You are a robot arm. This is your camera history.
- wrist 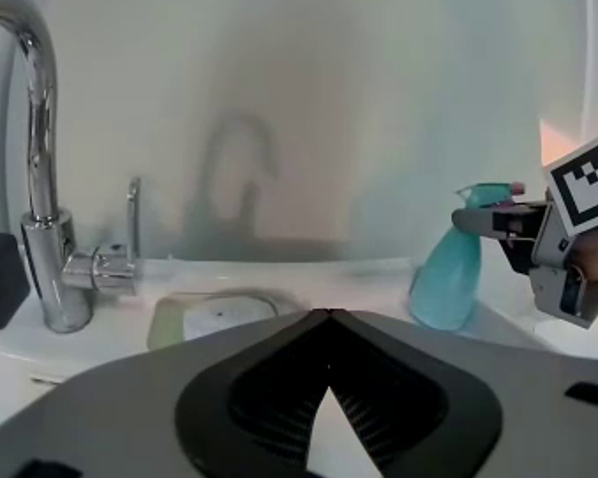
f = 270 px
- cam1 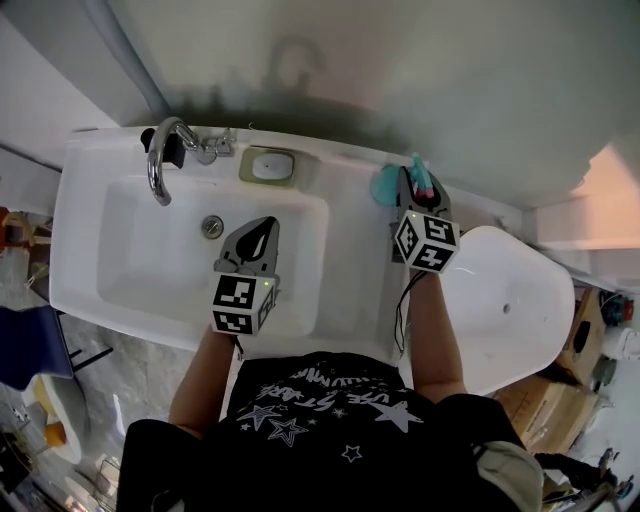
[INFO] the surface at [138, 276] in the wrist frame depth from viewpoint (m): 0.253
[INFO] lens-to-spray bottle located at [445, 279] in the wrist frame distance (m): 0.314
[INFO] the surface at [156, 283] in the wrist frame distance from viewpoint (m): 0.270
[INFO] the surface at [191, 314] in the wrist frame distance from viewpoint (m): 0.255
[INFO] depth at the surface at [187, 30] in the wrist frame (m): 0.300
